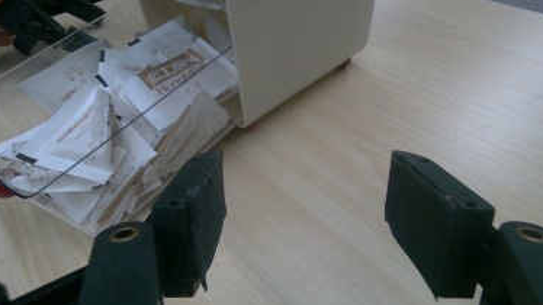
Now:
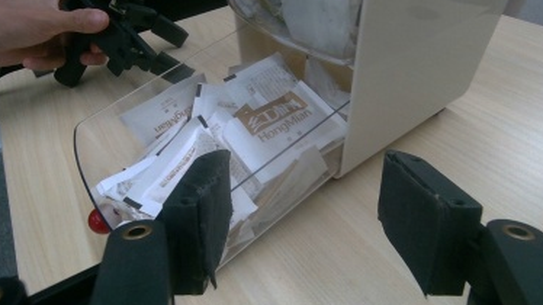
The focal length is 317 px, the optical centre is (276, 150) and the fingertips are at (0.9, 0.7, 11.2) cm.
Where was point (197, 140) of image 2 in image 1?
[96, 98]
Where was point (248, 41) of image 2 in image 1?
[152, 6]
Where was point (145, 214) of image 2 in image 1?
[41, 167]
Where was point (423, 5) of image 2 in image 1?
out of view
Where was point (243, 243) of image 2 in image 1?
[151, 191]
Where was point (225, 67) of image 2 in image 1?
[131, 34]
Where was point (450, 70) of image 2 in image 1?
[341, 20]
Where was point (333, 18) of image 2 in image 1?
out of view
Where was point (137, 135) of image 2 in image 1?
[42, 104]
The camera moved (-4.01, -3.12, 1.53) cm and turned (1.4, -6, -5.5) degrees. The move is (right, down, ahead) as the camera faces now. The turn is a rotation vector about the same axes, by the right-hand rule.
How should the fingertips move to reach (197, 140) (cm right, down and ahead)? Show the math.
Same point in image 1: (96, 98)
Lens distortion: small
Corrected for the turn = (96, 98) rotated by (-1.4, 6, 5.5) degrees = (143, 94)
Disparity in x = 143 - 197 = -54 px
Pixels from centre = 143 - 276 = -133 px
Depth = (focal length * move right - pixels from centre * move ahead) / disparity = (317 * (-4.01) - (-133) * 1.53) / (-54) = (-1271.17 - (-203.49)) / (-54) = -1067.68 / (-54) = 19.8 cm
Right of the camera = (x - centre x) * depth / focal length = (197 - 276) * 19.8 / 317 = -4.9 cm
Down from the camera = (y - centre y) * depth / focal length = (140 - 150) * 19.8 / 317 = -0.6 cm
From the fingertips = (right, down, depth) - fingertips = (-4.9, -0.6, 19.8) - (0.9, 0.7, 11.2) = (-5.8, -1.3, 8.6) cm
Would the fingertips close on that exact spot? no
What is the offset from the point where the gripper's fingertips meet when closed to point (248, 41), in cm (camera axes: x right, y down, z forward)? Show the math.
Same point in image 1: (152, 6)
Lens distortion: small
Corrected for the turn = (152, 6) rotated by (-1.4, 6, 5.5) degrees = (203, 10)
Disparity in x = 203 - 248 = -45 px
Pixels from centre = 203 - 276 = -73 px
Depth = (focal length * move right - pixels from centre * move ahead) / disparity = (317 * (-4.01) - (-73) * 1.53) / (-45) = (-1271.17 - (-111.69)) / (-45) = -1159.48 / (-45) = 25.8 cm
Right of the camera = (x - centre x) * depth / focal length = (248 - 276) * 25.8 / 317 = -2.3 cm
Down from the camera = (y - centre y) * depth / focal length = (41 - 150) * 25.8 / 317 = -8.9 cm
From the fingertips = (right, down, depth) - fingertips = (-2.3, -8.9, 25.8) - (0.9, 0.7, 11.2) = (-3.2, -9.6, 14.6) cm
Would the fingertips close on that exact spot? no
